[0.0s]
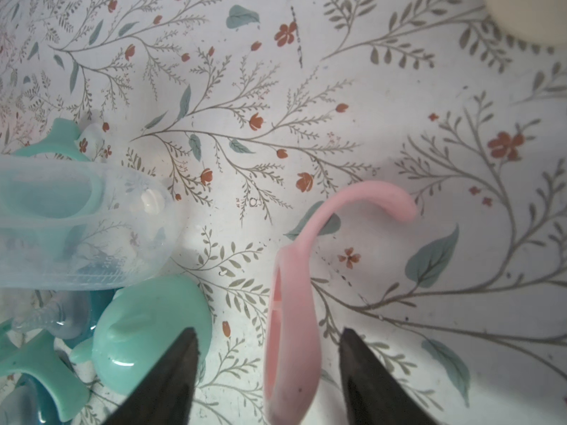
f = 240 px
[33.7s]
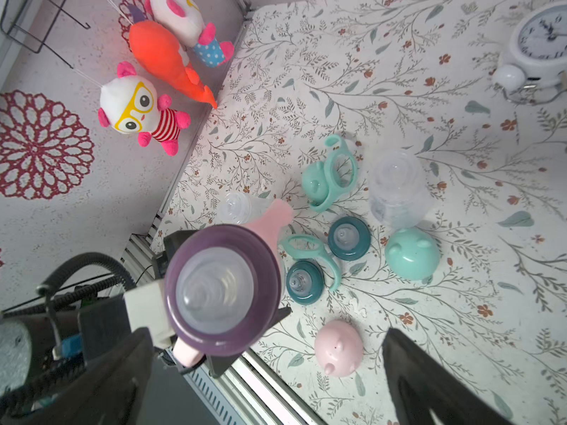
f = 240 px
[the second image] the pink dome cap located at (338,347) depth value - 331 millimeters
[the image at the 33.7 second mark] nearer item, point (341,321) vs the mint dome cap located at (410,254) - the mint dome cap located at (410,254)
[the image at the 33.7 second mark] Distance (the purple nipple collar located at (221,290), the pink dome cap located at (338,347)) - 278 millimeters
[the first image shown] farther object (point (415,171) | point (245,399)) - point (245,399)
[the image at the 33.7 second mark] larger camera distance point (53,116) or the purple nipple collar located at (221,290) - point (53,116)
